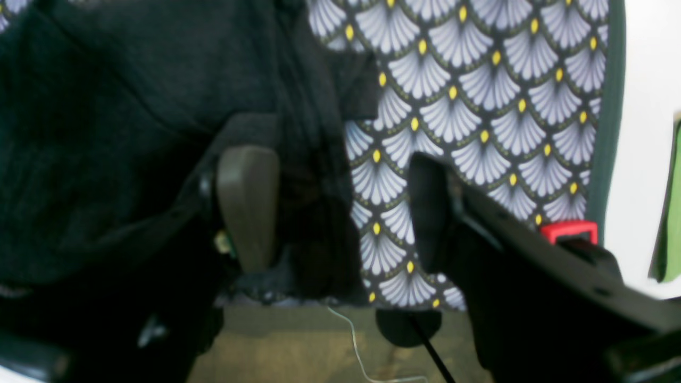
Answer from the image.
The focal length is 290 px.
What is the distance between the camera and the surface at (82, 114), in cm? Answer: roughly 12.0 cm
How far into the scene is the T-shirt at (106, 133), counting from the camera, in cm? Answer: roughly 12.1 cm
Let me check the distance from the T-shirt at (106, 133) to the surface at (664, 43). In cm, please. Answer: roughly 29.1 cm
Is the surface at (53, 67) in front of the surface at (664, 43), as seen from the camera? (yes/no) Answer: yes
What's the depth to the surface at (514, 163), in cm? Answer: roughly 16.1 cm
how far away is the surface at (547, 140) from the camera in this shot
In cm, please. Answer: roughly 16.1 cm
